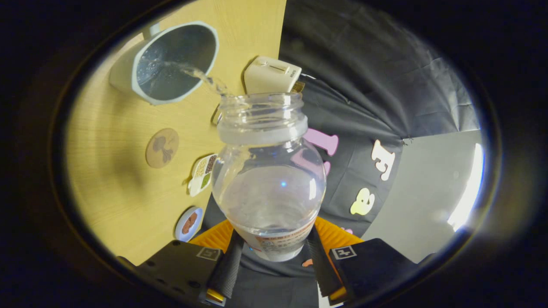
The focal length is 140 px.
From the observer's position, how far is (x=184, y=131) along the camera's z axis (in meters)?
0.250

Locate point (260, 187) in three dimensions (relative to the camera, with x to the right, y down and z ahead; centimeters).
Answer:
(-0.6, 1.8, 6.5)

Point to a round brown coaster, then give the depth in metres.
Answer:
(162,148), 0.193 metres

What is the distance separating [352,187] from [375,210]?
408 mm

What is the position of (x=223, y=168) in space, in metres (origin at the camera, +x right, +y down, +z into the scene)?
(-0.026, 0.008, 0.071)

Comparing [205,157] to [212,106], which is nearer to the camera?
[212,106]

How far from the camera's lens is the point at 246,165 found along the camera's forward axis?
0.217 ft

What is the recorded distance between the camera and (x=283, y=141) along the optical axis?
0.210ft

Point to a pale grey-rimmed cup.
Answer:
(171, 60)

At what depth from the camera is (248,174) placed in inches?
2.58

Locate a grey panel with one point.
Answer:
(431,184)

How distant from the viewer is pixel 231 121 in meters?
0.062

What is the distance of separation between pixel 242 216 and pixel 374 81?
3.767ft

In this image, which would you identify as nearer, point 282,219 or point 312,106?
point 282,219

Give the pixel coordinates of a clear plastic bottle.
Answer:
(270,179)

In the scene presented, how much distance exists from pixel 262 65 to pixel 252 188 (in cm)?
42.1

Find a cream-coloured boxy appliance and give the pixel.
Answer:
[271,75]

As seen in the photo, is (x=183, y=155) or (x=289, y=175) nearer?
(x=289, y=175)

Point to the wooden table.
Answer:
(115, 188)

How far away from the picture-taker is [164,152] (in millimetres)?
204

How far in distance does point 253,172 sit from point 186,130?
0.870 ft

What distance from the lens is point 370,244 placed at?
0.058 meters

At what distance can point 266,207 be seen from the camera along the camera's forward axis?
65mm
